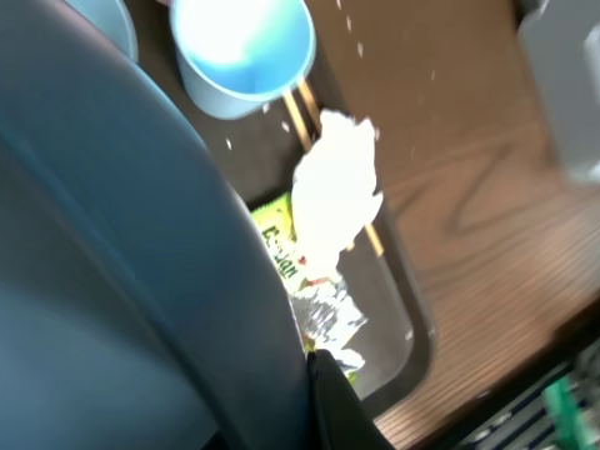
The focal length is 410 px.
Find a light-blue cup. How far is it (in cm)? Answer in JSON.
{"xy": [246, 41], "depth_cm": 27.5}
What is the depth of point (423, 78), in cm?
35.7
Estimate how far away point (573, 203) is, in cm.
41.6
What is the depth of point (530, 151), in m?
0.40
